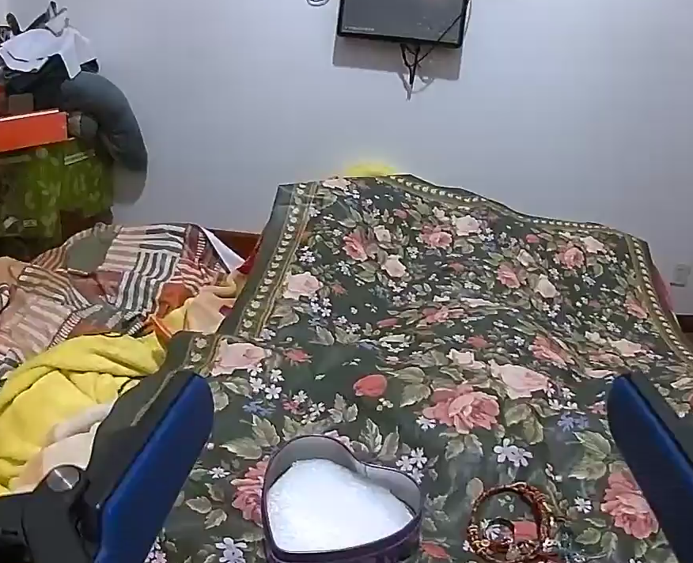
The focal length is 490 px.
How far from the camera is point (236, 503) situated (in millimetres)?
299

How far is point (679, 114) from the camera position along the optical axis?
139.4 centimetres

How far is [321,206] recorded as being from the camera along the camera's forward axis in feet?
2.685

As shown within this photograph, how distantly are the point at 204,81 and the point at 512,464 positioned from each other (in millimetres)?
1622

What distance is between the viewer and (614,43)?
1.339 m

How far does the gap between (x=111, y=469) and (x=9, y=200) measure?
1.700m

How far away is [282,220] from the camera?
0.804m

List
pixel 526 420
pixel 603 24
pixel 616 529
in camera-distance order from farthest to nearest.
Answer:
1. pixel 603 24
2. pixel 526 420
3. pixel 616 529

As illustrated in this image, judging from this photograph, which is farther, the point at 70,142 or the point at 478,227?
the point at 70,142

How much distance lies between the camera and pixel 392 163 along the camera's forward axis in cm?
161.9

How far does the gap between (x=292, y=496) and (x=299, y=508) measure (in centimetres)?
1.0

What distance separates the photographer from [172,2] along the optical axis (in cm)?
145.9

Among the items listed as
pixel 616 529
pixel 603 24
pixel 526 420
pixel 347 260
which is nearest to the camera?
pixel 616 529

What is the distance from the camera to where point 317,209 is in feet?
2.661

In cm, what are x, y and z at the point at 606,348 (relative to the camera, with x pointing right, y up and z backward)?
(39.3, -11.0, -66.5)

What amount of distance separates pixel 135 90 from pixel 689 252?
2256 millimetres

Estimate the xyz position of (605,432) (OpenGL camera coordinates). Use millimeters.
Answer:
(204, -127, -339)

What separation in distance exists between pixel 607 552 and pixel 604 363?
0.409 m

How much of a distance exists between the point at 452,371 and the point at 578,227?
66.5 centimetres

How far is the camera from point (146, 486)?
0.279ft

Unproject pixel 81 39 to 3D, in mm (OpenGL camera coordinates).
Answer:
(-953, 799, -1349)

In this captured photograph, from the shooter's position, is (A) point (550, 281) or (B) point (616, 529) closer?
(B) point (616, 529)

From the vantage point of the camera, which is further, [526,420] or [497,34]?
[497,34]
